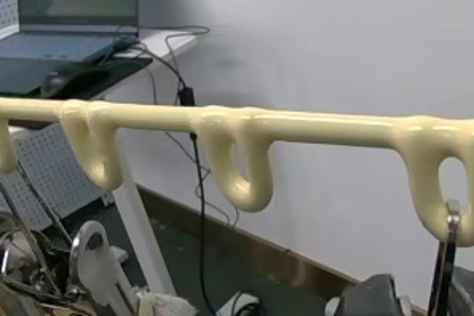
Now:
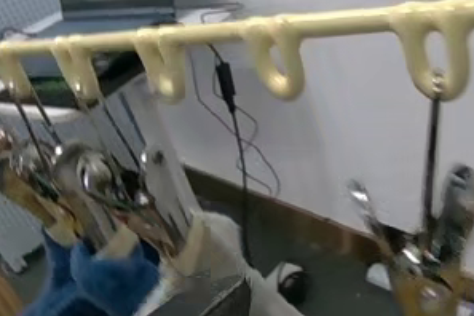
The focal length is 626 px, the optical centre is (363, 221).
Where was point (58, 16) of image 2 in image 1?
[15, 28]
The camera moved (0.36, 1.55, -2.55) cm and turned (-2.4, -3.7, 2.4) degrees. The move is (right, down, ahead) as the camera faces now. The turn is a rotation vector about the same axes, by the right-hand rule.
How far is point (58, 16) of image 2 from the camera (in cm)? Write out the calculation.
In image 1: (15, 28)
Lens distortion: too large to triangulate
Estimated depth ≈ 124.2 cm
